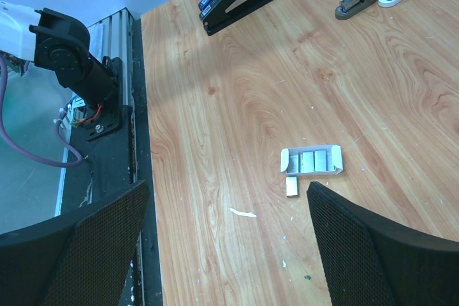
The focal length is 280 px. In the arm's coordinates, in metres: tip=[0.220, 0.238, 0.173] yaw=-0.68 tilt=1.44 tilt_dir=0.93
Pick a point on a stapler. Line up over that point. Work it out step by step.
Stapler: pixel (221, 17)
Going straight down, the gripper lands at: (278, 252)
Error right in the picture ≈ -0.072 m
Error up in the picture ≈ 0.414 m
Picture right, in the arm's axes = (cos(yaw), sin(yaw)) = (cos(-0.68), sin(-0.68)) = (0.778, -0.629)
Picture up, in the arm's axes = (-sin(yaw), cos(yaw)) = (0.629, 0.778)
Move = error right × picture right + error up × picture up = -0.072 × (0.778, -0.629) + 0.414 × (0.629, 0.778) = (0.204, 0.367) m
Goal = tip + move = (0.220, 0.238) + (0.204, 0.367) = (0.424, 0.605) m
Length of the move = √(0.204² + 0.367²) = 0.420 m
Lined up before moving (within 0.02 m)? 0.420 ≥ 0.02, so no
